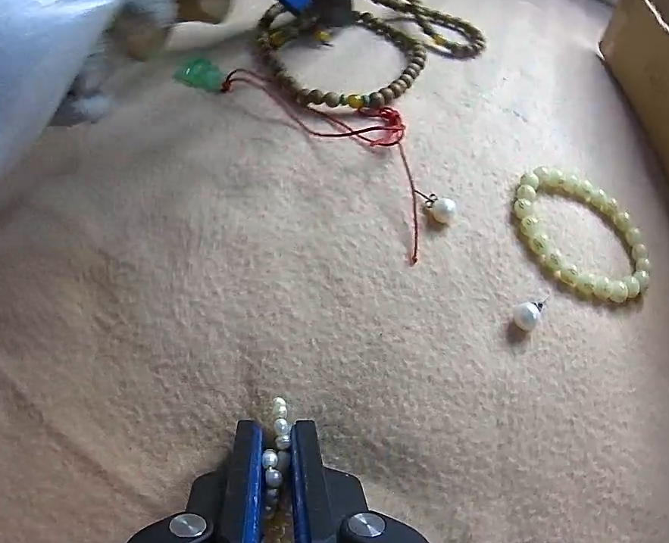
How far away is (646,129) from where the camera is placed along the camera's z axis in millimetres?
207

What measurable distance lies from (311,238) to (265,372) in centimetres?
4.8

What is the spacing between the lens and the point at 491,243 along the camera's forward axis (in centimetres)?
15.9

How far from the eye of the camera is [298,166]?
0.558 feet

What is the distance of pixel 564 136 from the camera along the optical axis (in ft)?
0.646

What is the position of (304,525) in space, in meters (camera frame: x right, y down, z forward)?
(-0.004, 0.046, 0.076)

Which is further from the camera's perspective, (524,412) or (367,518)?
(524,412)

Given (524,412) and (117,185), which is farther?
(117,185)

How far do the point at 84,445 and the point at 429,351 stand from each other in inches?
4.18

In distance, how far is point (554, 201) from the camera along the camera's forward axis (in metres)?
0.173

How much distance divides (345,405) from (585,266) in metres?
0.105

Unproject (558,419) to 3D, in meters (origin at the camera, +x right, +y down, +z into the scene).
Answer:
(0.071, 0.044, 0.128)

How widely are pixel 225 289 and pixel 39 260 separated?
7.2cm

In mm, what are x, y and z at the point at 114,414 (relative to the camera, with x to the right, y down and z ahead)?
(-63, 41, 119)

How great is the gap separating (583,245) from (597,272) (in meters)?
0.012

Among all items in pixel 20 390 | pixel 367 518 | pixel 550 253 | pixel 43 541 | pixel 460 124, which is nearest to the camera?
pixel 367 518

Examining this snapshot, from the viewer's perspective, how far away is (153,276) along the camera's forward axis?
0.143 m

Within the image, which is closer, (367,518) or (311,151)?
(367,518)

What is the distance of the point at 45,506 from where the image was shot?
0.337ft

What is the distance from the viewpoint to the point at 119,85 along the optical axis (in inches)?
7.65

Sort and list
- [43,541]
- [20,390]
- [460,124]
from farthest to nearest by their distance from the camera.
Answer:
[460,124], [20,390], [43,541]

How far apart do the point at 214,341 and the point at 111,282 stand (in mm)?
42

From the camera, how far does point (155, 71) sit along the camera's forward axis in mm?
200
